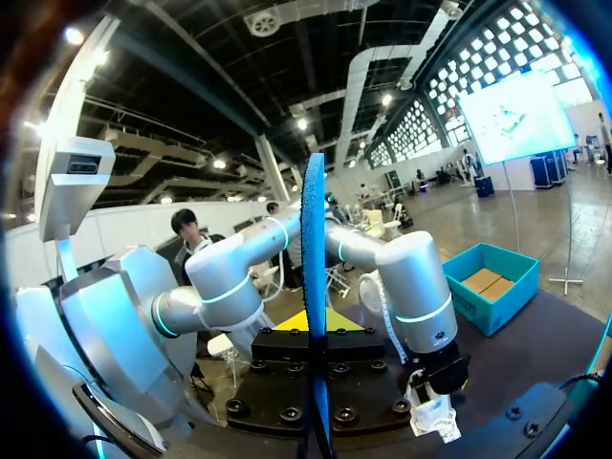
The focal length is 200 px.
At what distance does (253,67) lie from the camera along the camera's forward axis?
10.712 ft

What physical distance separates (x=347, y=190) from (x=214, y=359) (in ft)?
21.20

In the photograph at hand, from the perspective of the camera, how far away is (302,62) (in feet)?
11.81

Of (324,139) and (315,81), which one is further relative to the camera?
(324,139)

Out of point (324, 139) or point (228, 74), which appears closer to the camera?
point (228, 74)

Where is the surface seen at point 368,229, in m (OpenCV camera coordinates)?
(0.753, -0.093, 3.037)

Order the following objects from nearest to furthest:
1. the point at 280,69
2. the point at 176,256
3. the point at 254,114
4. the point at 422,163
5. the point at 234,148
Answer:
the point at 176,256 → the point at 280,69 → the point at 254,114 → the point at 234,148 → the point at 422,163

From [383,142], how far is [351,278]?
651.7 centimetres

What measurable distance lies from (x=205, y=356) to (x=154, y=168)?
193.90 inches

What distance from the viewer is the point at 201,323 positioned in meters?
0.35

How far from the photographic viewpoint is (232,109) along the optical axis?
415.0 cm

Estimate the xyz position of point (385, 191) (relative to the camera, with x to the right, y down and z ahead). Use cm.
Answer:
(243.3, -159.4, 702.0)

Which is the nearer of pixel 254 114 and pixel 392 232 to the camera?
pixel 392 232

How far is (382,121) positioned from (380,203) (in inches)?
132.57

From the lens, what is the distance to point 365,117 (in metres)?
6.73

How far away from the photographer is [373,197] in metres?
6.85

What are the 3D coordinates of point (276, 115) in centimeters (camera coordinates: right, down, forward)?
(-137.2, -384.6, 555.0)

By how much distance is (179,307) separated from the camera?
13.73 inches

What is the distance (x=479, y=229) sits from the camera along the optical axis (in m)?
2.71

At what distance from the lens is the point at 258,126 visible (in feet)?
17.93

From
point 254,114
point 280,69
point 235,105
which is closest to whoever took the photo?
point 280,69

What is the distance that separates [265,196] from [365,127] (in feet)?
15.89

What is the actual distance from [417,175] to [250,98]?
642.4 centimetres
